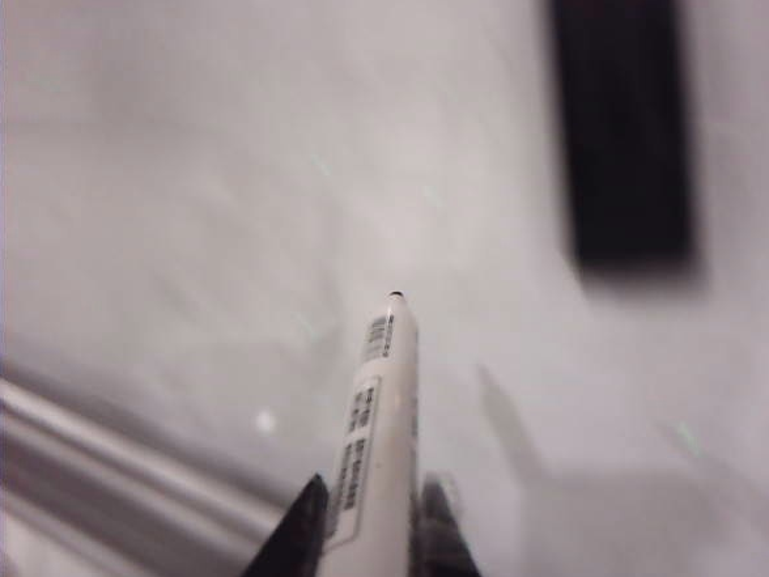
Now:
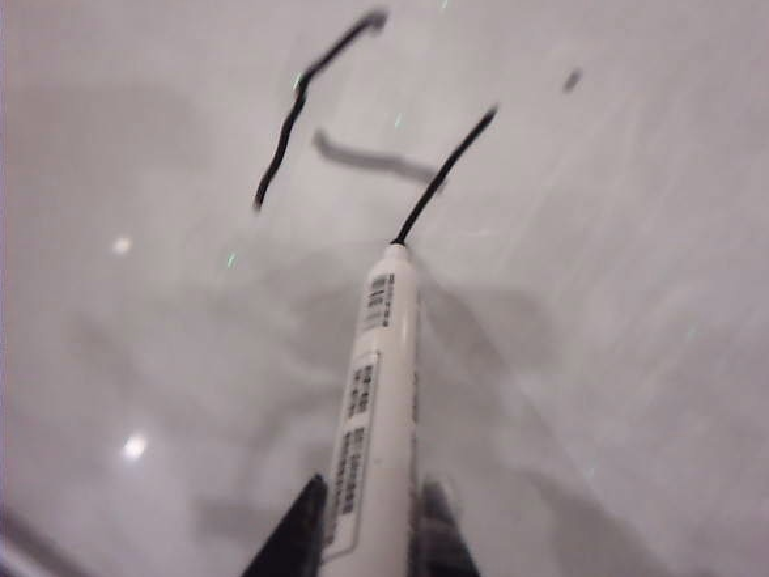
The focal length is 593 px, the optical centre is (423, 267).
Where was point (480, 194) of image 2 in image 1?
[306, 52]
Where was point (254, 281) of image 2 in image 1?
[221, 160]
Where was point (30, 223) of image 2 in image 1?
[111, 185]
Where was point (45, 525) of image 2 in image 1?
[150, 409]
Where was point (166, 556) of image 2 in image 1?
[222, 390]
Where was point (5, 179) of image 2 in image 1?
[96, 165]
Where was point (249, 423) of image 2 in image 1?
[241, 256]
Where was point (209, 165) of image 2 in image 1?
[186, 103]
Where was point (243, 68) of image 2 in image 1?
[189, 43]
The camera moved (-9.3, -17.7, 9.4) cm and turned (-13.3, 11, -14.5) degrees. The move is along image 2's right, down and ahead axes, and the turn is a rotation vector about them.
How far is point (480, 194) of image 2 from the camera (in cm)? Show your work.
In image 1: (306, 52)
Lens distortion: small
Without the rotation = (306, 52) rotated by (13.3, -11, 14.5) degrees = (248, -182)
Parallax in y = -182 - 194 = -376 px
Pixels from centre = -182 - 267 = -449 px
Depth = (focal length * move down - pixels from centre * move ahead) / parallax = (593 * (-17.7) - (-449) * 9.4) / (-376) = (-10496.1 - (-4220.6)) / (-376) = -6275.5 / (-376) = 16.7 cm
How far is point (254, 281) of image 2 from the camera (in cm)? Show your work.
In image 1: (221, 160)
Lens distortion: small
Without the rotation = (221, 160) rotated by (13.3, -11, 14.5) degrees = (119, -81)
Parallax in y = -81 - 281 = -362 px
Pixels from centre = -81 - 267 = -348 px
Depth = (focal length * move down - pixels from centre * move ahead) / parallax = (593 * (-17.7) - (-348) * 9.4) / (-362) = (-10496.1 - (-3271.2)) / (-362) = -7224.9 / (-362) = 20.0 cm
